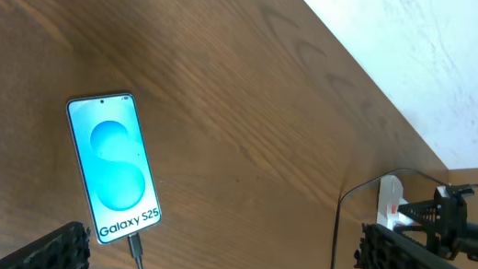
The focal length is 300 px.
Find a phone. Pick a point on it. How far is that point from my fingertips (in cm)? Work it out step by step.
Where the fingertips would meet: at (220, 241), depth ≈ 9.5 cm
Phone: at (103, 116), depth ≈ 30.6 cm
Forward = object depth − fingertip depth = 30.6 − 9.5 = 21.1 cm
Right of the fingertips ≈ -12.2 cm
Down from the fingertips ≈ -5.3 cm
Straight-line distance = √(forward² + right² + down²) = √(21.1² + (-12.2)² + (-5.3)²) = 24.9 cm
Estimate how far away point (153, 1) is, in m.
0.369
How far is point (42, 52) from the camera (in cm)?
28.6
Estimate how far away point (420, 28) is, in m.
0.559
